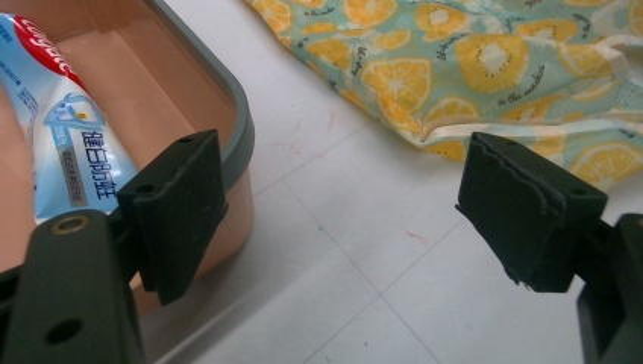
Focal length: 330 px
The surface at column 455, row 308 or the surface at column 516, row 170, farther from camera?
the surface at column 455, row 308
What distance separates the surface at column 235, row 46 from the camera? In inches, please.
11.0 inches
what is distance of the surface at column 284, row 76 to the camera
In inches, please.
10.3 inches
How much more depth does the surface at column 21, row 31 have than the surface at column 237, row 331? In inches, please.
2.1 inches
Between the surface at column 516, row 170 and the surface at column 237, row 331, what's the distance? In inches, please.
5.6 inches
